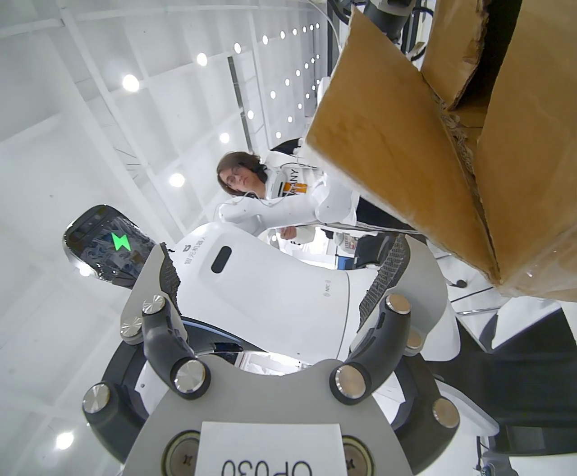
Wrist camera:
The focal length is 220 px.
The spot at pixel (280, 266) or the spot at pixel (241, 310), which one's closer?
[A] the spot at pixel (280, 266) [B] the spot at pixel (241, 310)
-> [B] the spot at pixel (241, 310)
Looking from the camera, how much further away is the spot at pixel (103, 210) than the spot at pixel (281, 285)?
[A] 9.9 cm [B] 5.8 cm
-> [A] 9.9 cm
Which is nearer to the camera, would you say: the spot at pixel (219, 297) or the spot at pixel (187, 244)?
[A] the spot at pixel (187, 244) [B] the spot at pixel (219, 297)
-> [B] the spot at pixel (219, 297)
